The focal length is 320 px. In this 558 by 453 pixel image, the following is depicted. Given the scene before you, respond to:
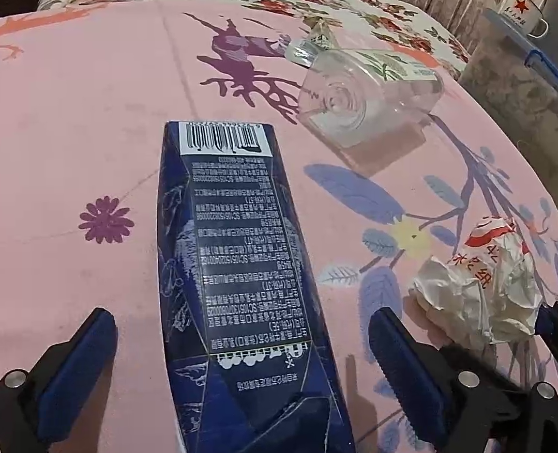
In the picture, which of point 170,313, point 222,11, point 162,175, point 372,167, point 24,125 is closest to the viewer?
point 170,313

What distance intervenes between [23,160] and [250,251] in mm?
149

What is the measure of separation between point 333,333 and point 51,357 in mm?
117

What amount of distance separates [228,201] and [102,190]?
8.5 cm

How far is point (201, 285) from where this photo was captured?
0.081 m

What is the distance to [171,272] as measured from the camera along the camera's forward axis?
86 mm

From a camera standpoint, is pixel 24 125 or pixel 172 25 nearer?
pixel 24 125

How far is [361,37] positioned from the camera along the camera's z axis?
472 mm

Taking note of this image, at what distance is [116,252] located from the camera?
0.415 feet

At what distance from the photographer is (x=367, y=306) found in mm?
156

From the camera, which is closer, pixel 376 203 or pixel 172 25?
pixel 376 203

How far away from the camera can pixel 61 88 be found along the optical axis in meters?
0.175

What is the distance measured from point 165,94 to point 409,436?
0.843ft

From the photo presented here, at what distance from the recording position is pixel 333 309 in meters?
0.149

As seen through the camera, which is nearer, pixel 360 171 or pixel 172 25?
pixel 360 171

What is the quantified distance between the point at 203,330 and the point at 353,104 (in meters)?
0.168

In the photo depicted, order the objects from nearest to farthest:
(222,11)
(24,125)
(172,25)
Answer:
(24,125) → (172,25) → (222,11)

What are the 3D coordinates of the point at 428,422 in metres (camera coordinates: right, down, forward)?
(0.041, 0.052, 0.066)

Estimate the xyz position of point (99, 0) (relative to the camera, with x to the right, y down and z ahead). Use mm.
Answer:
(-347, -463, 443)

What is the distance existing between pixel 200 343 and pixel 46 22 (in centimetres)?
40.1

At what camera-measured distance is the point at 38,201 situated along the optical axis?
12.5 cm

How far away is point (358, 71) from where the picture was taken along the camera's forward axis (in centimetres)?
17.6

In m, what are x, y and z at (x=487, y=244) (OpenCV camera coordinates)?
(0.113, 0.009, 0.144)
